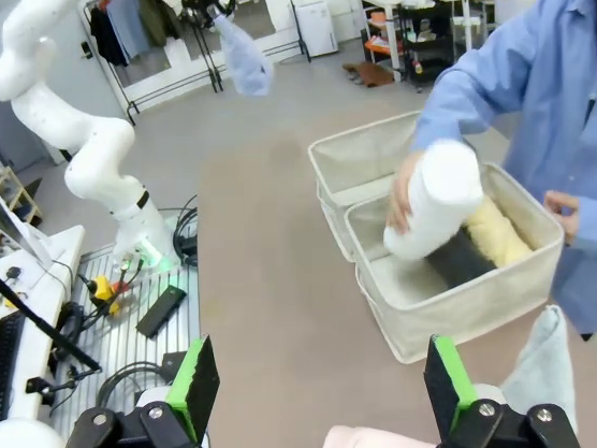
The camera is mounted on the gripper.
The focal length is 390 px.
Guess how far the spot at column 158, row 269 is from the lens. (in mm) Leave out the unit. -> 1039
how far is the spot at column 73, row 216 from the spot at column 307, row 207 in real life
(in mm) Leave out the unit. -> 2824
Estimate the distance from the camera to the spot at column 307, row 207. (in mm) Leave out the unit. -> 855
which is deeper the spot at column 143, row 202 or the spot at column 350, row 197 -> spot at column 143, row 202
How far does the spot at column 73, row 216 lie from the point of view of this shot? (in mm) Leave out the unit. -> 2920
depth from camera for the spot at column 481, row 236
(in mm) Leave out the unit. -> 582
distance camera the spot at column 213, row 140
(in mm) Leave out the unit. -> 3163
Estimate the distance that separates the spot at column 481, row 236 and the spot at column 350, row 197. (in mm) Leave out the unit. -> 326
